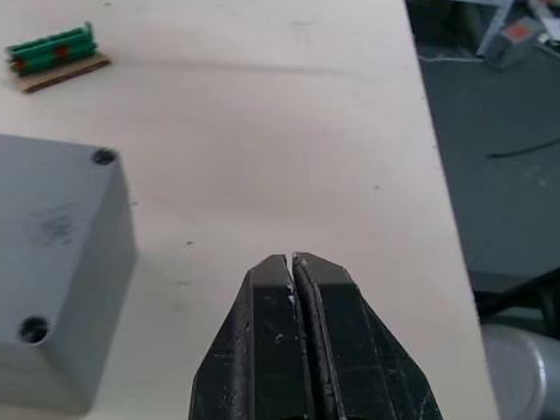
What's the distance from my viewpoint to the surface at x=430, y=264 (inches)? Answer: 8.8 inches
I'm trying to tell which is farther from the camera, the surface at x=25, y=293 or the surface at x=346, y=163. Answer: the surface at x=346, y=163
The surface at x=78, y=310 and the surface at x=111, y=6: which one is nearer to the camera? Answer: the surface at x=78, y=310
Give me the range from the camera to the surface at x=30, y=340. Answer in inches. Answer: 4.7 inches
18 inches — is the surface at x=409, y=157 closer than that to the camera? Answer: yes
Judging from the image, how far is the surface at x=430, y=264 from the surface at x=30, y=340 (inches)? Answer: 6.6 inches
